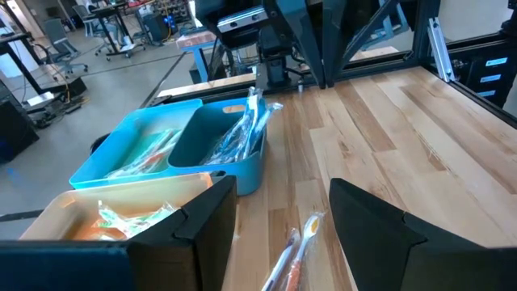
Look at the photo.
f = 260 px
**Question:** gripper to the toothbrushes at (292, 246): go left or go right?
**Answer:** Right for the toothbrushes at (292, 246).

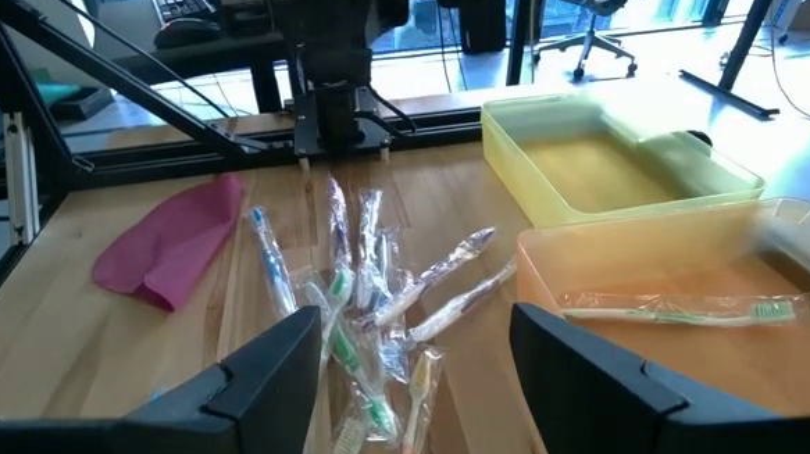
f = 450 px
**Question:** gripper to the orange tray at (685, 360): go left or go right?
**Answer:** Right for the orange tray at (685, 360).

